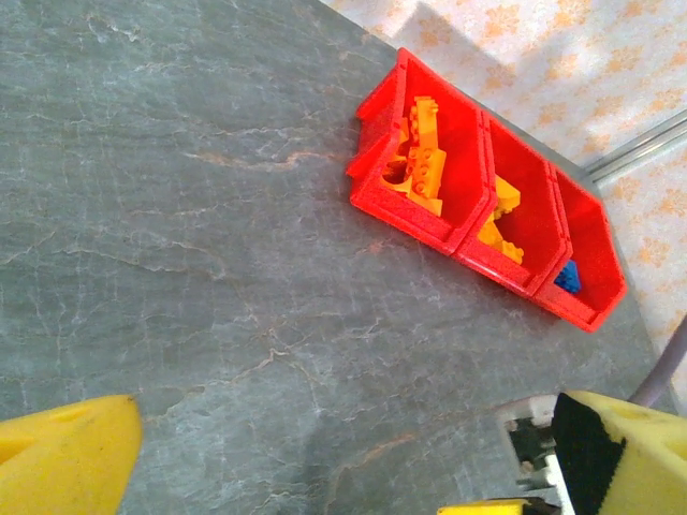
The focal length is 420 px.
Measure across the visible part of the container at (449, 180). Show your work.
Physical size ≈ 38.4 cm
Opposite edges: (357, 110), (614, 307)
Size in pixels = sqrt((614 - 357)^2 + (307 - 110)^2) = 324 px
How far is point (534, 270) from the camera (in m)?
0.465
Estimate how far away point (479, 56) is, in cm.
64.4
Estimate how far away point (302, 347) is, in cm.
31.7
